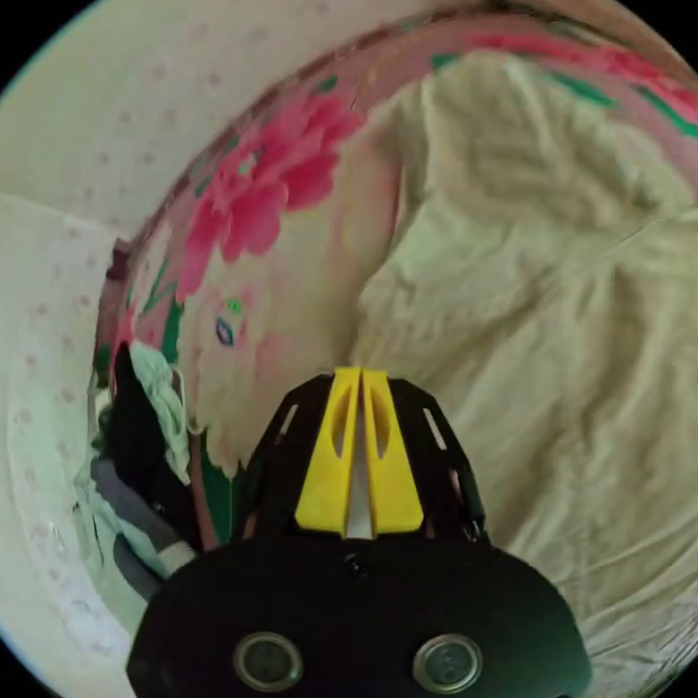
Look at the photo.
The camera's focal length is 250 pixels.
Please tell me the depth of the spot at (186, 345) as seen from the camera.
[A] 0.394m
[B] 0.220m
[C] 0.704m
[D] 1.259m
[A]
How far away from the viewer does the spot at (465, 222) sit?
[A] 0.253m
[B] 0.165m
[B]
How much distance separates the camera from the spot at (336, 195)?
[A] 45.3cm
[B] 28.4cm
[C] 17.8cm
[B]
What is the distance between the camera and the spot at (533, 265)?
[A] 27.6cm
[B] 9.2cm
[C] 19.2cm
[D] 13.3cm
[D]
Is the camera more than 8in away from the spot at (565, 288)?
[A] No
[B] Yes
[A]
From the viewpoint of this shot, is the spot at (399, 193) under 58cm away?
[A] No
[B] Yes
[B]
